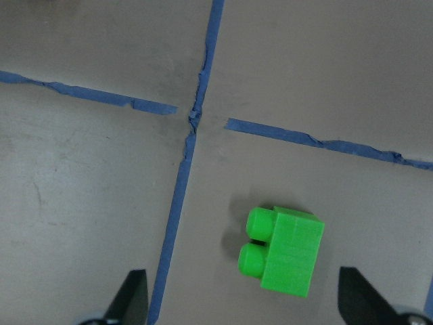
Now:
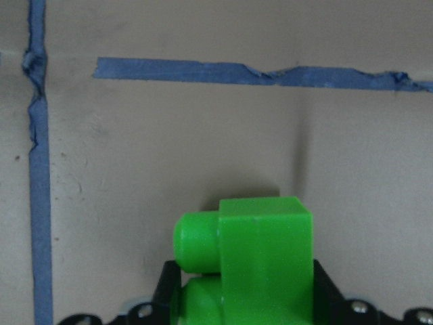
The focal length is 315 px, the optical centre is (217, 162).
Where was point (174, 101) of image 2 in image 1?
[265, 148]
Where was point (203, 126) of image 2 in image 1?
[279, 164]
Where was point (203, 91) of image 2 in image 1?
[282, 145]
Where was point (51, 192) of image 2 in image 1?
[187, 186]
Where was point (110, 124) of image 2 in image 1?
[228, 155]
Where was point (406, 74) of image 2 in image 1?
[400, 154]
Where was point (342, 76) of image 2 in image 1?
[363, 150]
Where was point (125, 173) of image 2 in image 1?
[230, 183]
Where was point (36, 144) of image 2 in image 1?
[185, 158]
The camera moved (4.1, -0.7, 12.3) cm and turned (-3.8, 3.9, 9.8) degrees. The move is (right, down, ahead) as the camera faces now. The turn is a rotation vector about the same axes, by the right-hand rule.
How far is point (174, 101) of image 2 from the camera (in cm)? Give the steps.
Same point in image 1: (265, 148)
Lens distortion: small
Without the rotation = (265, 148) rotated by (3.8, -3.9, -9.8) degrees = (239, 121)
Parallax in x = 239 - 174 = 65 px
Pixels from centre = 239 - 217 = 22 px
Depth = (focal length * move right - pixels from centre * move ahead) / parallax = (315 * 4.1 - 22 * 12.3) / 65 = (1291.5 - 270.6) / 65 = 1020.9 / 65 = 15.7 cm
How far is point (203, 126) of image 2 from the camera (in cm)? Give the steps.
Same point in image 1: (279, 164)
Lens distortion: small
Without the rotation = (279, 164) rotated by (3.8, -3.9, -9.8) degrees = (255, 135)
Parallax in x = 255 - 203 = 52 px
Pixels from centre = 255 - 217 = 38 px
Depth = (focal length * move right - pixels from centre * move ahead) / parallax = (315 * 4.1 - 38 * 12.3) / 52 = (1291.5 - 467.4) / 52 = 824.1 / 52 = 15.8 cm
